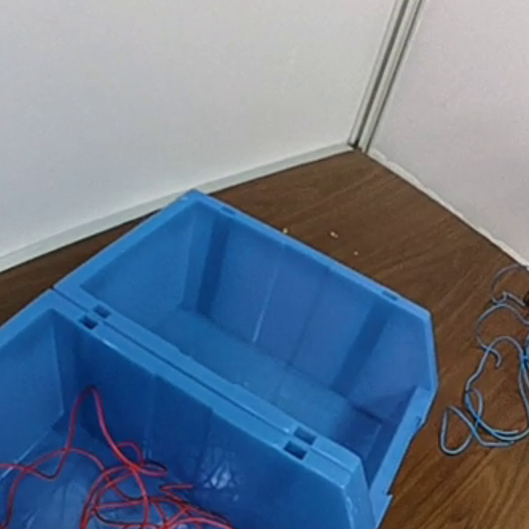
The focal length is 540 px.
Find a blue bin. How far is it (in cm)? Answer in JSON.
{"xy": [266, 321], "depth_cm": 43.4}
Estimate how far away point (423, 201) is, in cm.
70.5
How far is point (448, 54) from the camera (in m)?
0.656
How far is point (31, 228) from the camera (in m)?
0.499
